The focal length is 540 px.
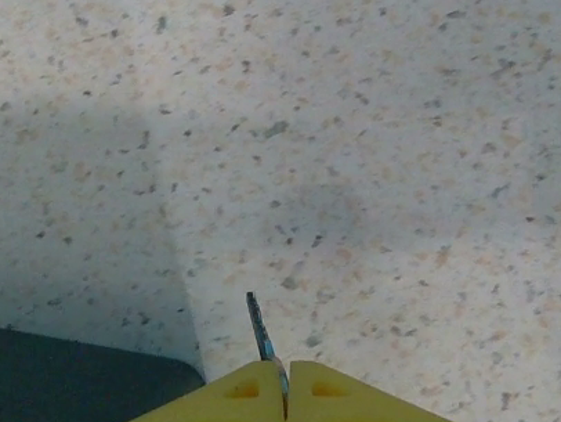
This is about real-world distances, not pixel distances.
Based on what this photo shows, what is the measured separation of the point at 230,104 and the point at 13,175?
0.07 meters

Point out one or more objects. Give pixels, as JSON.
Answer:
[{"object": "key", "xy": [260, 331]}]

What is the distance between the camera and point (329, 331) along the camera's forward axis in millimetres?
154

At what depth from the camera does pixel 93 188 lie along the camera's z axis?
0.520 feet

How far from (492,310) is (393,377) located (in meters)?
0.03

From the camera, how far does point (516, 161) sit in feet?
0.50

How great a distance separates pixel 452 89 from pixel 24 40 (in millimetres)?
128

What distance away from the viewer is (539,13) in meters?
0.15

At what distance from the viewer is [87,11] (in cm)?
16.0

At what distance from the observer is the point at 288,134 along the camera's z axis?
0.512ft

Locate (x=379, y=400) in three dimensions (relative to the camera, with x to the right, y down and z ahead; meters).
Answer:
(0.014, 0.027, 0.077)

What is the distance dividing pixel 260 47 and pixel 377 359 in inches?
3.75

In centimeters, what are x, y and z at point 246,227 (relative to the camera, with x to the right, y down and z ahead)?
(-1.0, 0.5, 15.6)

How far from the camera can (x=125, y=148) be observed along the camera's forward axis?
15.8 centimetres

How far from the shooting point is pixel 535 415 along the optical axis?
15.0 centimetres
